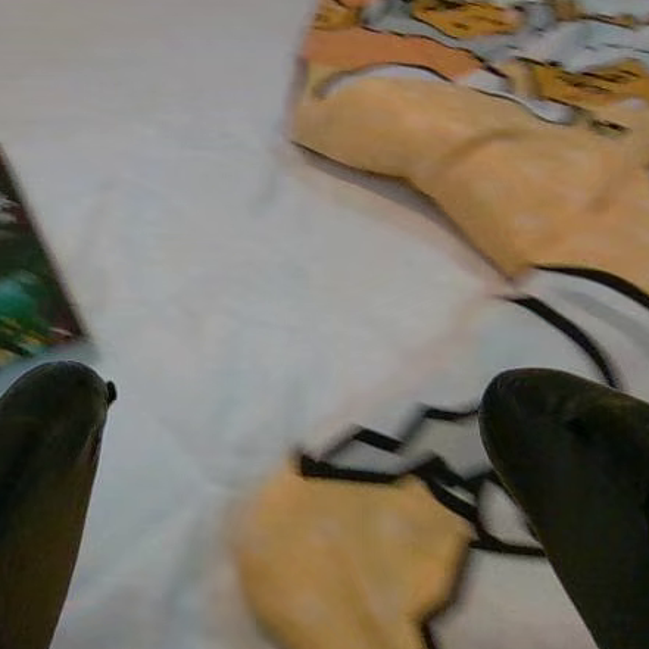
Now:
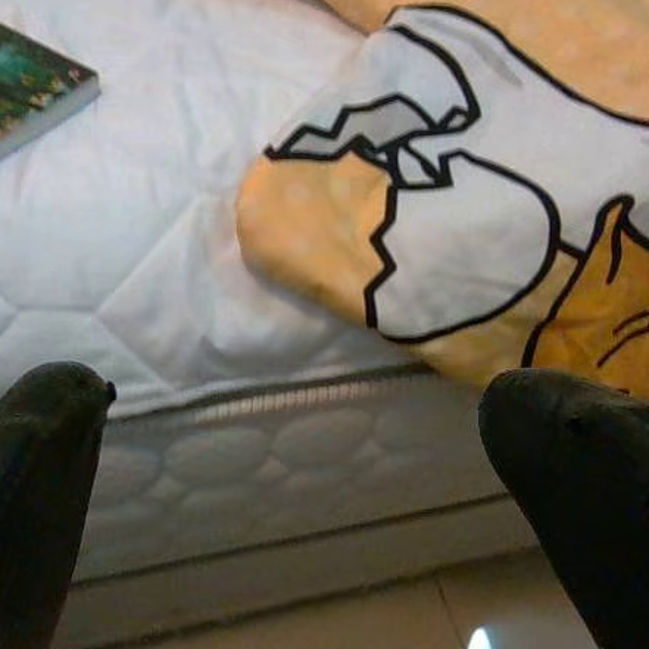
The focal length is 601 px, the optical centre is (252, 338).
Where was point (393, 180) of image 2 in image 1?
[470, 532]
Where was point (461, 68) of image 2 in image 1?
[613, 371]
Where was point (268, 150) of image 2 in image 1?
[304, 458]
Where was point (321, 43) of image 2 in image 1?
[433, 282]
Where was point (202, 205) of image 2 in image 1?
[208, 504]
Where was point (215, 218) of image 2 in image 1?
[220, 527]
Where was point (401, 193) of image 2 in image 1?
[478, 556]
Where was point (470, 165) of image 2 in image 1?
hidden
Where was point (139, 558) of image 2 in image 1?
out of view
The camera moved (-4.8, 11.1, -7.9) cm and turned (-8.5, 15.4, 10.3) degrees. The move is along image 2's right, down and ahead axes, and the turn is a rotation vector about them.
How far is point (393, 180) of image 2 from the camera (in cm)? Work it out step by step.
Match in image 1: (470, 532)
Lens distortion: small
Corrected for the turn = (470, 532) rotated by (8.5, -15.4, -10.3) degrees = (317, 405)
Disparity in y = 405 - 180 = 225 px
Pixels from centre = 405 - 338 = 67 px
Depth = (focal length * move down - pixels from centre * move ahead) / disparity = (601 * 11.1 - 67 * (-7.9)) / 225 = (6671.1 - (-529.3)) / 225 = 7200.4 / 225 = 32.0 cm
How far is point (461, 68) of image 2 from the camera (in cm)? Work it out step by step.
Match in image 1: (613, 371)
Lens distortion: small
Corrected for the turn = (613, 371) rotated by (8.5, -15.4, -10.3) degrees = (415, 238)
Disparity in y = 238 - 68 = 170 px
Pixels from centre = 238 - 338 = -100 px
Depth = (focal length * move down - pixels from centre * move ahead) / disparity = (601 * 11.1 - (-100) * (-7.9)) / 170 = (6671.1 - 790) / 170 = 5881.1 / 170 = 34.6 cm
